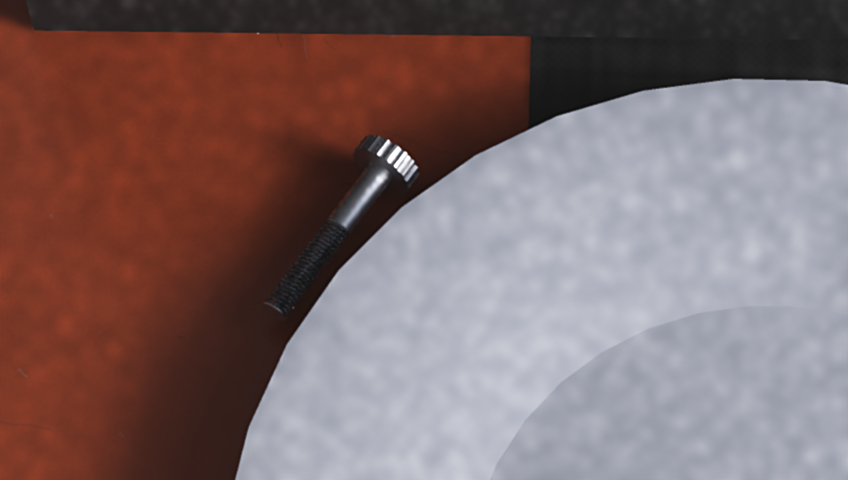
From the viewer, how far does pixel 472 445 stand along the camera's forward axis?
1.847 feet

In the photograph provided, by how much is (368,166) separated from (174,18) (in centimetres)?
5.8

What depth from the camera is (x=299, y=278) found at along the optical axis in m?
0.577

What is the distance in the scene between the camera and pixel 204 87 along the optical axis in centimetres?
60.7

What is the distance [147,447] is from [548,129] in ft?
0.350

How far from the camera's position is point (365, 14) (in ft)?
1.983

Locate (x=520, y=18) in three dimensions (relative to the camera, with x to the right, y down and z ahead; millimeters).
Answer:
(21, -48, 605)

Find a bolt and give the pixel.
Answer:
(374,178)

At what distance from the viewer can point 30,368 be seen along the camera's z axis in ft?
1.899

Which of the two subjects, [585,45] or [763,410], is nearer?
[763,410]

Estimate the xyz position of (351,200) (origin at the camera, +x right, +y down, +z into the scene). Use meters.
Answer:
(-0.015, -0.008, 0.584)

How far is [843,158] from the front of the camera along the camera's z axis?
58.3 cm

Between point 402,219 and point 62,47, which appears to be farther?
point 62,47

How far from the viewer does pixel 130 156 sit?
1.969 ft

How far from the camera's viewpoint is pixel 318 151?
600mm

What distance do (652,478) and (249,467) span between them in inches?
3.21
